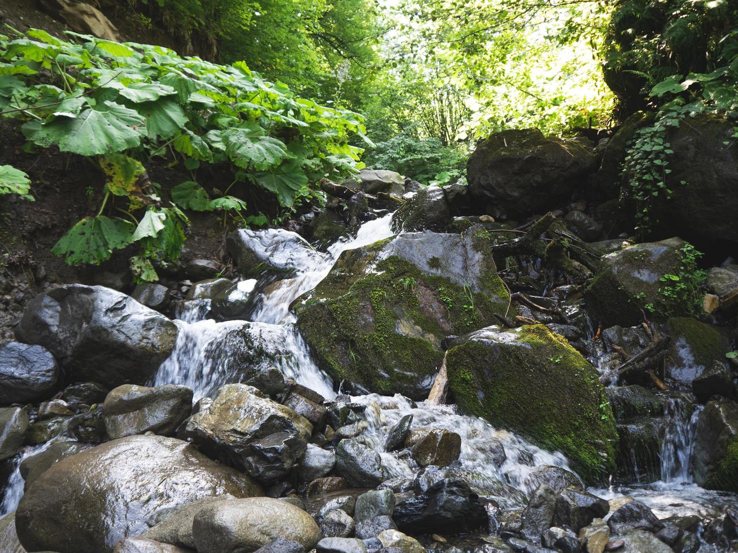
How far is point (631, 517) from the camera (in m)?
2.44
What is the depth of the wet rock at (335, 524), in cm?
250.2
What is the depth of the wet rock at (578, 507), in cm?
257.2
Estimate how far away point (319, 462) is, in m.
3.21
